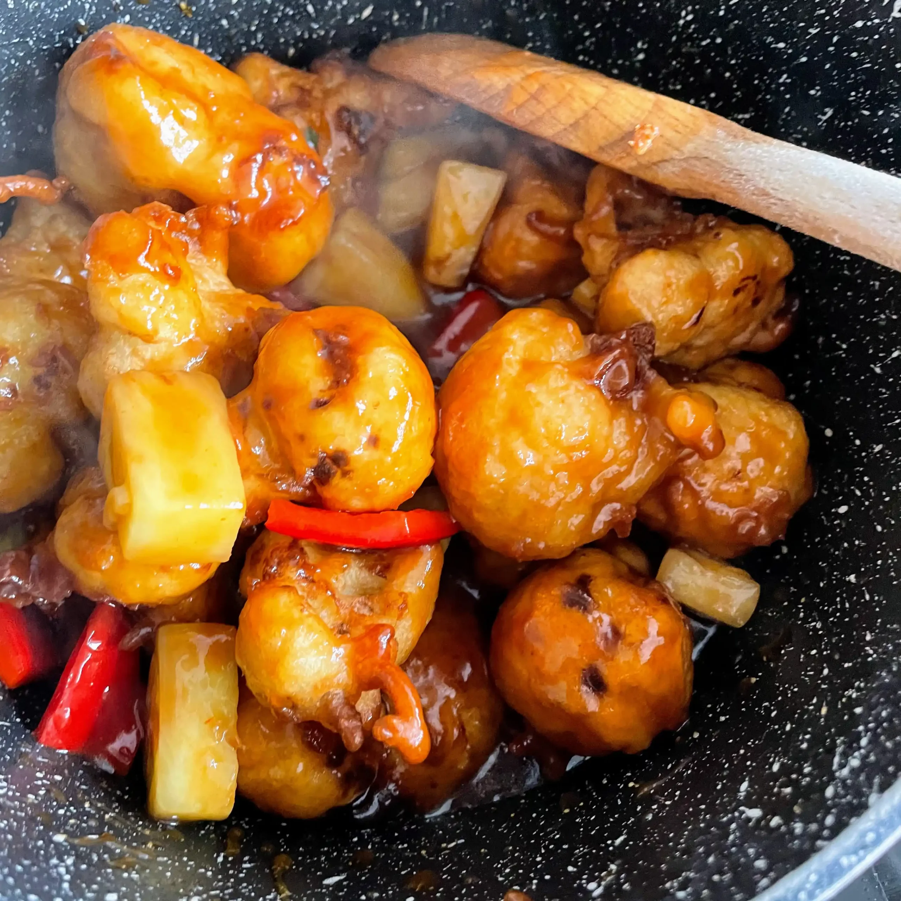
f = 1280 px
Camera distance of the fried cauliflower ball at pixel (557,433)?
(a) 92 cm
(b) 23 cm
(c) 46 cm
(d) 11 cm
b
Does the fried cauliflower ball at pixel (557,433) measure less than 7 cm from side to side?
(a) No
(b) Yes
b
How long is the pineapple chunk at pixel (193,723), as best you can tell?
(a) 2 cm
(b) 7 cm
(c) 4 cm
c
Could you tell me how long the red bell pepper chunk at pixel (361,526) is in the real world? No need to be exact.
3 cm
